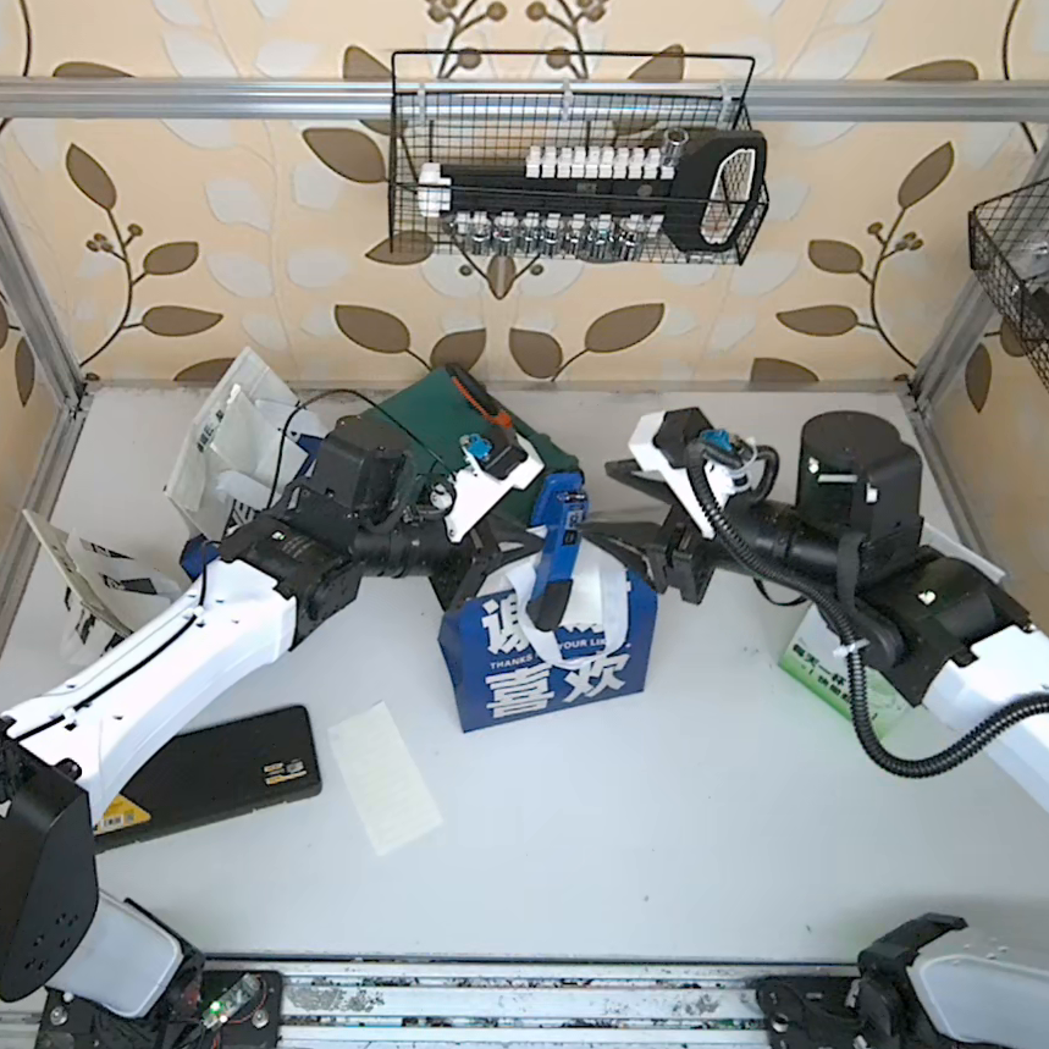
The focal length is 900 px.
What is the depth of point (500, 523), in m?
0.735
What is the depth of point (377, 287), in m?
1.134
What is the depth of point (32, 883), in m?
0.420
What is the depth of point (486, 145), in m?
0.963
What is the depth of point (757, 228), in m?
0.868
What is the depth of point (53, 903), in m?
0.439
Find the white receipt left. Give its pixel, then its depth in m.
(396, 802), 0.881 m
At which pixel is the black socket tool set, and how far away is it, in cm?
(691, 193), 85.3 cm
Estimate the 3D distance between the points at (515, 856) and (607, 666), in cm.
19.8
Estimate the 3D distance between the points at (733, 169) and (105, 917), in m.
0.777
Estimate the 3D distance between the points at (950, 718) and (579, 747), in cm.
44.2
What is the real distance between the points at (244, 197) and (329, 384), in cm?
28.6
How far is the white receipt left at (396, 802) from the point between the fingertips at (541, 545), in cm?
31.1
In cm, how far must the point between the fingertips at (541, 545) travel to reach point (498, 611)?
9.4
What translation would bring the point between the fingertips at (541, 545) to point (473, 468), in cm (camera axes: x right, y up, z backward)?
-6.2, 6.5, 9.8
